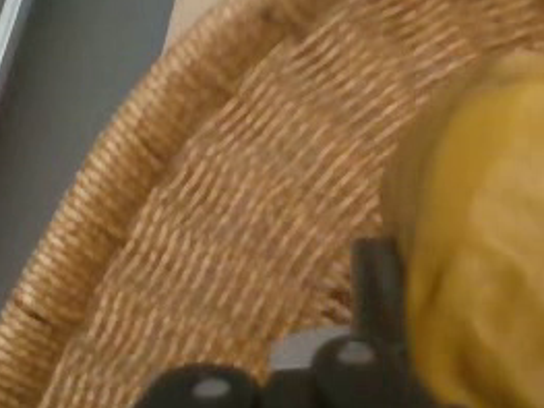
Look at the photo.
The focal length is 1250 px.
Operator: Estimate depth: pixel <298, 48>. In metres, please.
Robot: roughly 0.336 metres
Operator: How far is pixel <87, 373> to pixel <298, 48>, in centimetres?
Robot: roughly 10.4 centimetres
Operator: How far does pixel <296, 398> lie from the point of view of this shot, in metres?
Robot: roughly 0.139 metres
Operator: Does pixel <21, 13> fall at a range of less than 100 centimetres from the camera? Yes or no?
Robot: yes
